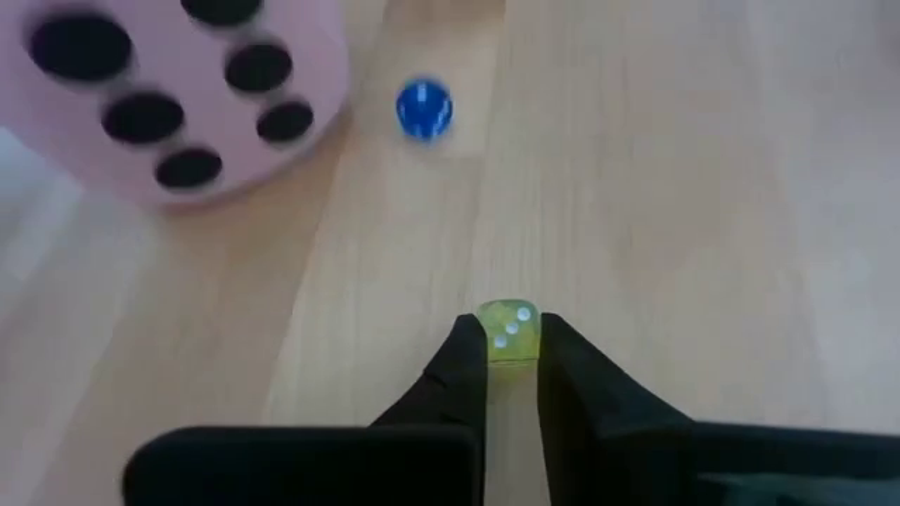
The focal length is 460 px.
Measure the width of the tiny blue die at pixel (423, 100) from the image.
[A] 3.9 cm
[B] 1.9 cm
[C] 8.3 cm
[B]
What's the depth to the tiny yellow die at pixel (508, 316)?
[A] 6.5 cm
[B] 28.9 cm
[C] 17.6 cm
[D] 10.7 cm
[D]
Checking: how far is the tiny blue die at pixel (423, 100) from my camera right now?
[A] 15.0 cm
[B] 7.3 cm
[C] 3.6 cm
[A]
